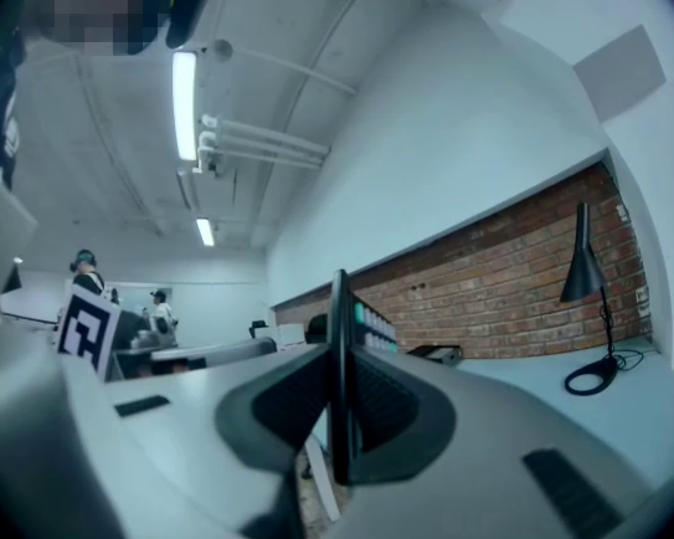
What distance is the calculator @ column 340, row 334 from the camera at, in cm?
It's 10.2 centimetres away.

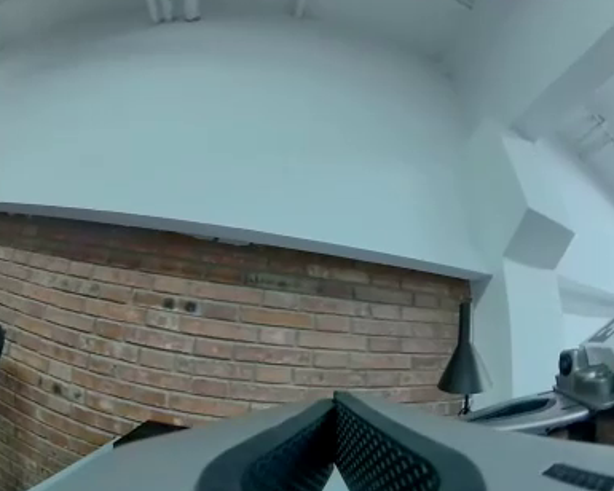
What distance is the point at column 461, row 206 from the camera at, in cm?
It's 87.2 centimetres away.

